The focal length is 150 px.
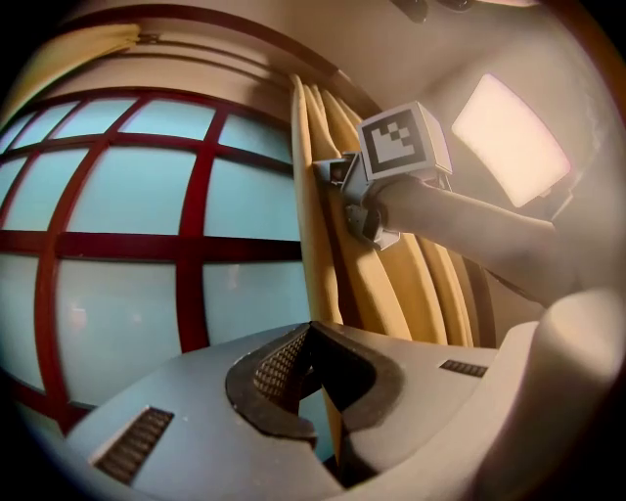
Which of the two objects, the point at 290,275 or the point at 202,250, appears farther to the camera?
the point at 290,275

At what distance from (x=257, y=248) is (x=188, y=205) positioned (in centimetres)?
14.7

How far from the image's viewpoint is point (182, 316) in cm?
15.3

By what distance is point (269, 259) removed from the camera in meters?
0.266

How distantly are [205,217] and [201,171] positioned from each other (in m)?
0.113

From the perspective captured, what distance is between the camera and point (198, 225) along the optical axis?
0.208 meters

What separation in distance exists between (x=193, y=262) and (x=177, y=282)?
0.122 ft

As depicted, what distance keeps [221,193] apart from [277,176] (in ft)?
0.516

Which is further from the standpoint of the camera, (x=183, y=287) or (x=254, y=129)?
(x=254, y=129)

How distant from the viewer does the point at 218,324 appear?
178 mm

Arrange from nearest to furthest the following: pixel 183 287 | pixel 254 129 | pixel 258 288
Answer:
pixel 183 287, pixel 258 288, pixel 254 129

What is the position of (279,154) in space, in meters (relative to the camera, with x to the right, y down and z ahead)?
(-0.098, -0.282, 0.398)

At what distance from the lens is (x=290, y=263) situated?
0.288m

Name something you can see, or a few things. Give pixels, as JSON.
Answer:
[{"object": "curtain", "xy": [319, 255]}]

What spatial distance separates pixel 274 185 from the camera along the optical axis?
0.340 meters

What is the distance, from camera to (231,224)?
245 millimetres

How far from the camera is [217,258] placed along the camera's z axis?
212 millimetres

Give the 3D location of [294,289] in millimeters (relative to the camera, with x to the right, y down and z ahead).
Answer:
(-32, 80, 273)
